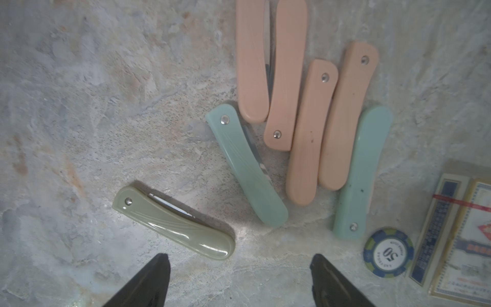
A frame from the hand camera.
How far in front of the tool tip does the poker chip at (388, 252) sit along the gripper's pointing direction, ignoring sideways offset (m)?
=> About 0.035 m
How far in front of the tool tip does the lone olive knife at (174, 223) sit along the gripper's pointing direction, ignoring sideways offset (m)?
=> About 0.040 m
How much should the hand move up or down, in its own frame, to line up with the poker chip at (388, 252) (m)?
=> 0.039 m down
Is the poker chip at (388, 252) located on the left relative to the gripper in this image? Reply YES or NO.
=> NO
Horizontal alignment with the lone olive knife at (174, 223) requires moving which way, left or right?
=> Left
